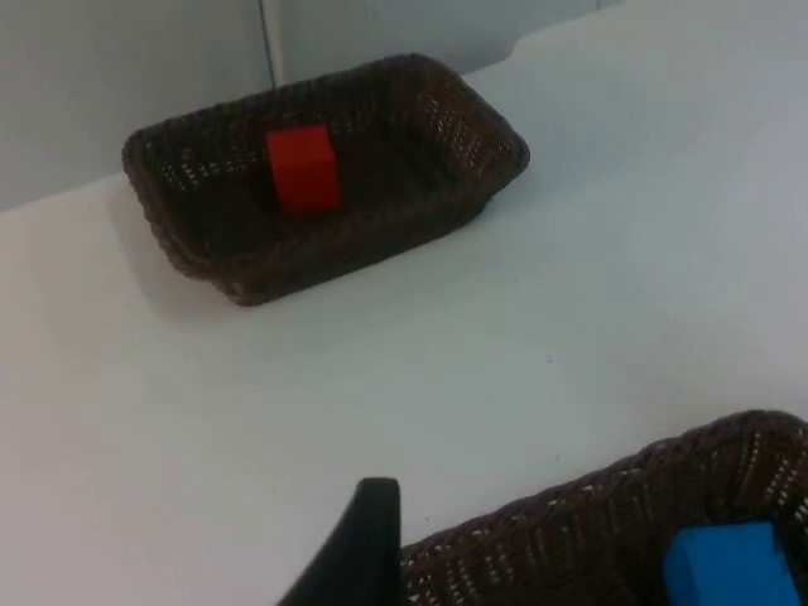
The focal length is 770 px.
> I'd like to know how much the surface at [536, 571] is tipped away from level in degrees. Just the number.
67
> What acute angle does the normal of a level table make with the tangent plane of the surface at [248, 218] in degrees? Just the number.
90
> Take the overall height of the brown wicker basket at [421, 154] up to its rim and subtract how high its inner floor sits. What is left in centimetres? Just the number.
6
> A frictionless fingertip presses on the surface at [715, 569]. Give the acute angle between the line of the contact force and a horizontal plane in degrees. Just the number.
87
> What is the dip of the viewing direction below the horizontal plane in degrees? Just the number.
48
